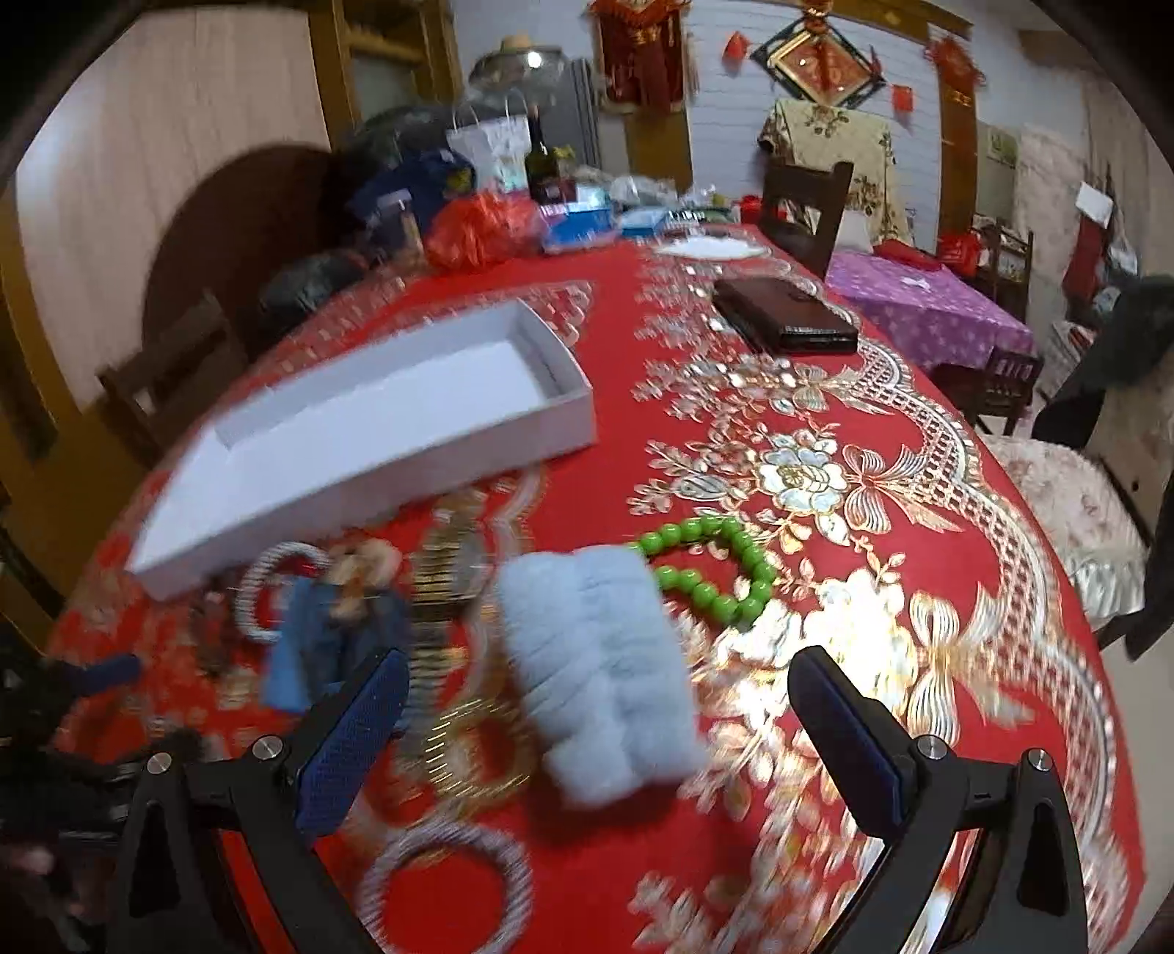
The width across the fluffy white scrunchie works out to 0.046 meters.
